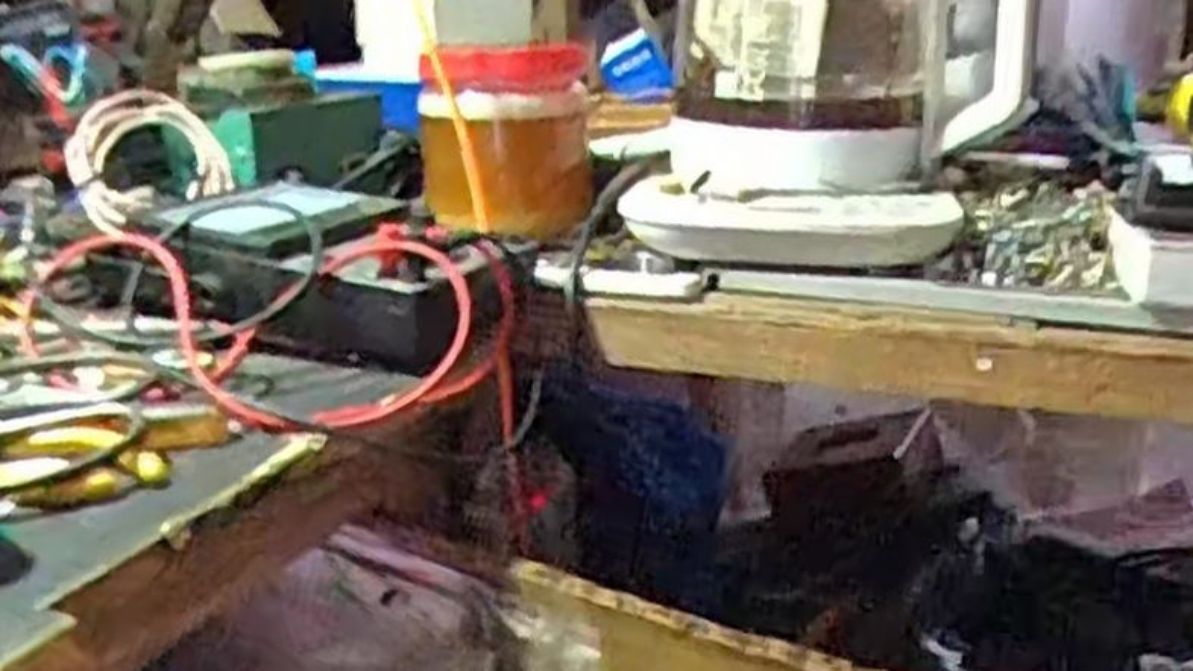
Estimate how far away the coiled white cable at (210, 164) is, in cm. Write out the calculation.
Endpoints: (77, 198), (223, 146)
Real size ≈ 8.6 cm
Size in pixels = √((223 - 77)² + (198 - 146)²) = 155 px
Focal length ≈ 1210 px
Depth = focal length · real size / size in pixels = 1210 · 8.6 / 155 = 67.1 cm
